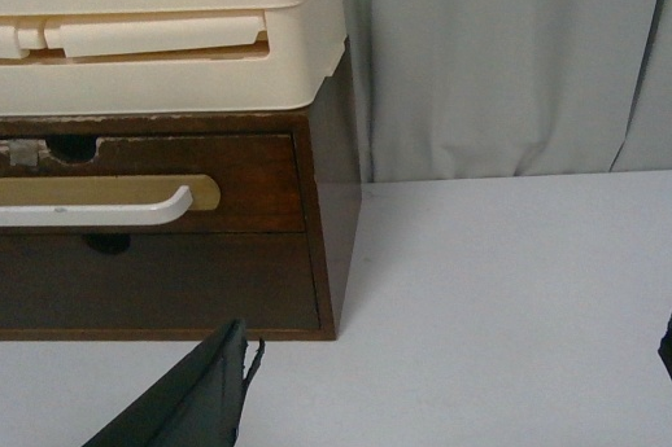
The off-center distance of the drawer seen at (x=108, y=286) from the gripper centerline is 0.247 m to the left.
The along-axis distance from the fingertips to the drawer seen at (x=108, y=286) works out to 0.262 m.
